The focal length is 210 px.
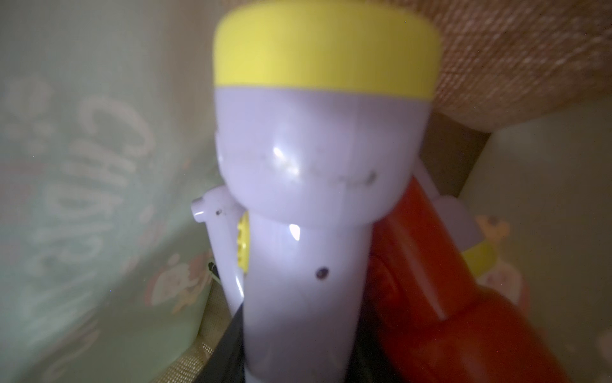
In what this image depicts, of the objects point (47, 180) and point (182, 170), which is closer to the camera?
point (47, 180)

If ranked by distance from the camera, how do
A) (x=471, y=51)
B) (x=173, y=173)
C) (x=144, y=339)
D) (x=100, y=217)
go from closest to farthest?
(x=471, y=51)
(x=100, y=217)
(x=173, y=173)
(x=144, y=339)

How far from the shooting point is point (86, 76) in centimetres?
6.7

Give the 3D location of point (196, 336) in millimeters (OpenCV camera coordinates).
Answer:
(-90, 121, 193)

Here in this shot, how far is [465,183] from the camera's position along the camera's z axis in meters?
0.132

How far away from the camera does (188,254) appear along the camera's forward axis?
0.143m

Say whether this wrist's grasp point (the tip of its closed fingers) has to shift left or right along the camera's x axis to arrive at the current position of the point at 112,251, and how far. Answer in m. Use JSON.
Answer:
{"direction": "left", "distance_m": 0.082}

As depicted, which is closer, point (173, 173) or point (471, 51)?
point (471, 51)

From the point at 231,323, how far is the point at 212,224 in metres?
0.043

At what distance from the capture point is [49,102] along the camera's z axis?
2.44 inches

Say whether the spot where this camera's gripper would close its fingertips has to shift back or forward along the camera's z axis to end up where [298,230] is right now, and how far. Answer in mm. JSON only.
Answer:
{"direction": "back", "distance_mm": 45}

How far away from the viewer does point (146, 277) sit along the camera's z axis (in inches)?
4.65

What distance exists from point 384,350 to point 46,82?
0.397 ft

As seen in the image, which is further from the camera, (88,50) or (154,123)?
(154,123)

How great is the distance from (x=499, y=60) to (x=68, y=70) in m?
0.126

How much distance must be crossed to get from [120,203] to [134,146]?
2.3cm

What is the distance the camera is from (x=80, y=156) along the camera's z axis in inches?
2.86

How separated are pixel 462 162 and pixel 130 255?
190mm

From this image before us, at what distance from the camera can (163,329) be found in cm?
14.7

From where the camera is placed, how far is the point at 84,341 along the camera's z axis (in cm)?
9.8

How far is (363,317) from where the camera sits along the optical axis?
0.238 feet

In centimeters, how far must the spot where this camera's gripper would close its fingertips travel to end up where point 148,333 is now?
10.8

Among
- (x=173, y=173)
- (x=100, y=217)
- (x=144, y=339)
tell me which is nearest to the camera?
(x=100, y=217)

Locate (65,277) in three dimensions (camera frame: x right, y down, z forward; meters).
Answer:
(-0.088, 0.031, 0.082)

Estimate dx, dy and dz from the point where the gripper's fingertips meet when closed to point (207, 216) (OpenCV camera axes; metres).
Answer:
(-0.045, -0.039, 0.011)

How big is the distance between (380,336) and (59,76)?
0.390 feet

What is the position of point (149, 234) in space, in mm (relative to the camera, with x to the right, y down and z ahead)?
(-74, 20, 108)
